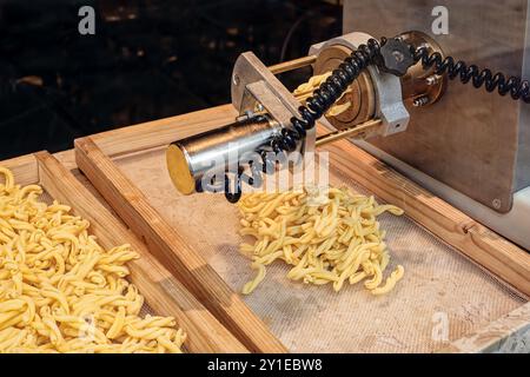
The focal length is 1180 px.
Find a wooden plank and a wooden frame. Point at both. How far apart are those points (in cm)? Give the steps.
Wooden plank: pixel (172, 249), depth ≈ 158.9 cm
Wooden frame: pixel (349, 161), depth ≈ 181.0 cm
Offset in the image plane ≈ 28.1 cm
Depth offset = 181.0 − 158.9 = 22.1 cm
Straight-line distance = √(offset in the image plane² + depth offset²) = √(28.1² + 22.1²) = 35.7 cm
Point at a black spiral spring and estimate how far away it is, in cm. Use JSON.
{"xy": [307, 116], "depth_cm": 150.3}
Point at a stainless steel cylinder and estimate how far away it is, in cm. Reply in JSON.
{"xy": [216, 150], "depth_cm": 145.5}
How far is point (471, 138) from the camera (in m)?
1.66
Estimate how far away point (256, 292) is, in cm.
158.3
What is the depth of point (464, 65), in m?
1.62
